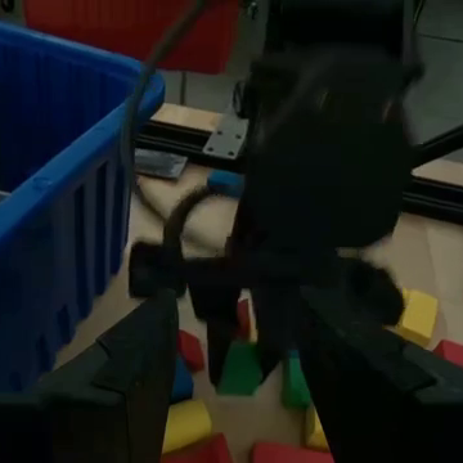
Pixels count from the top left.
Your fingertips get to the green block at (241, 380) if you move the hand 20 mm to the right, 149 mm down and 154 mm forward.
Counting only the direction the gripper points, the yellow block at (189, 419) is ahead of the jaw tips by 146 mm.
Seen from the wrist camera, the yellow block at (189, 419) is offset from the fingertips by 18 mm to the left.
Seen from the wrist camera, the yellow block at (189, 419) sits off the gripper axis vertically, at 179 mm down.
